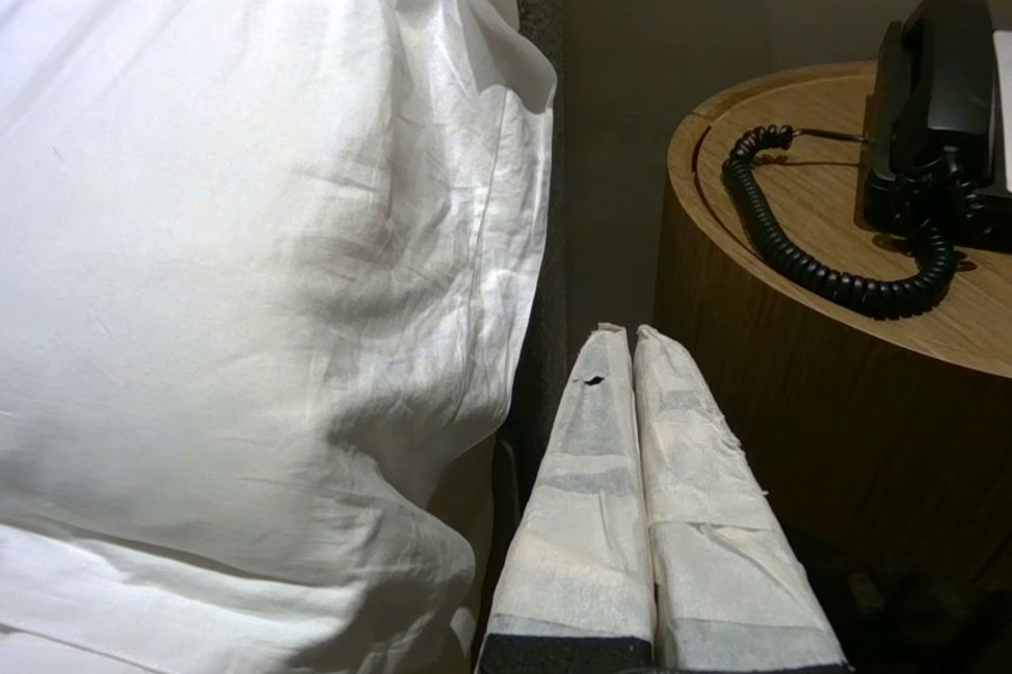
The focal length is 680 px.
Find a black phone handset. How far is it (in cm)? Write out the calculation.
Pixel: (927, 138)
Opposite edges: (774, 268), (993, 106)
Size in pixels = √((993 − 774)² + (268 − 106)²) = 272 px
Actual size ≈ 13.9 cm
Depth = focal length × actual size / size in pixels = 680 × 13.9 / 272 = 34.8 cm
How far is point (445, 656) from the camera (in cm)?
32.2
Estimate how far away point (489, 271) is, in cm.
35.6
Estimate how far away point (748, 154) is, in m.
0.43
